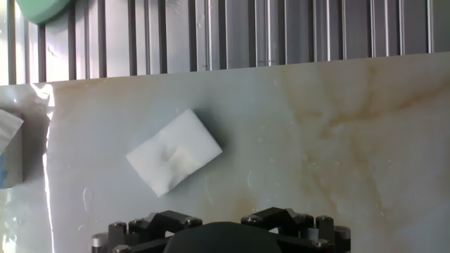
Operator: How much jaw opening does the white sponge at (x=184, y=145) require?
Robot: I'd estimate 6.4 cm.
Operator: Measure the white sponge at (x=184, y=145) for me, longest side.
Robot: Best guess, 10.0 cm.
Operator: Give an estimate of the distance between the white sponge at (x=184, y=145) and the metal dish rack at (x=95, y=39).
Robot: Roughly 18.8 cm in a straight line.
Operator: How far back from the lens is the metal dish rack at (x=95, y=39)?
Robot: That's 42.3 cm.
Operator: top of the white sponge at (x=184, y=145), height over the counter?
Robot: Its top is 2.8 cm up.
